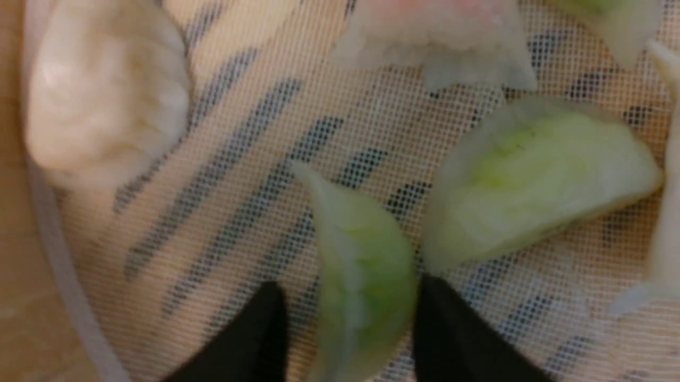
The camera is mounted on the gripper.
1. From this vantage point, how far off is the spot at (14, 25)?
~12.1 centimeters
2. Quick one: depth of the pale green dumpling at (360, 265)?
~10.7 centimeters
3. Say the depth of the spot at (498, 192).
~10.1 centimeters
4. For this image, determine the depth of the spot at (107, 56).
~10.6 centimeters
